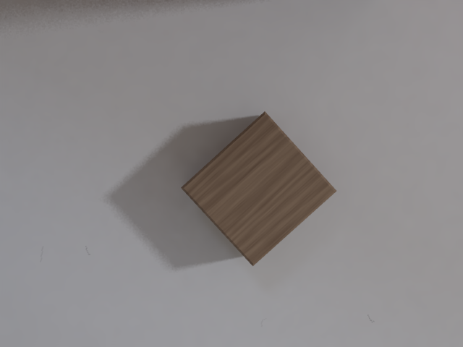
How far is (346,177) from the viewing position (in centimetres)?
23.3

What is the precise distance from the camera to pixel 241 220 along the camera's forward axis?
0.210m

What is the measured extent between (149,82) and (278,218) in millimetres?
82

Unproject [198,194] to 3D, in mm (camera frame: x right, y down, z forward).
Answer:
(-13, 8, 209)

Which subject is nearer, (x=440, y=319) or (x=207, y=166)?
(x=207, y=166)

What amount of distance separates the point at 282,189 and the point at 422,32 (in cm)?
9.4

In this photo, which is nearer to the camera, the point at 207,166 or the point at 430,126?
the point at 207,166

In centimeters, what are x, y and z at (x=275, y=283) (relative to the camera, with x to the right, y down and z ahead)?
(1.9, 4.8, 23.5)

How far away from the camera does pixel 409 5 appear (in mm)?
229

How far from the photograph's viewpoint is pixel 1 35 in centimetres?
23.0

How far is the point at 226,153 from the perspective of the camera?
0.685ft

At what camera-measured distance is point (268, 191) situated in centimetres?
20.9

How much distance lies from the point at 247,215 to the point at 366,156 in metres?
0.062

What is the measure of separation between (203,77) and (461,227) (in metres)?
0.131

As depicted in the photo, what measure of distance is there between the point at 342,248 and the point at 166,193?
0.081m

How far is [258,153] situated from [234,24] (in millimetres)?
61

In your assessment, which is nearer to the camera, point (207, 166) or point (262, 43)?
point (207, 166)

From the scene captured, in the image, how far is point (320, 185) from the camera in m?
0.209

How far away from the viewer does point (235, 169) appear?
8.23 inches

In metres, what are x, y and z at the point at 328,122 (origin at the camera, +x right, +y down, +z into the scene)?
(0.042, -0.022, 0.231)

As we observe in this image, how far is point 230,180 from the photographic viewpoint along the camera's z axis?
209 mm
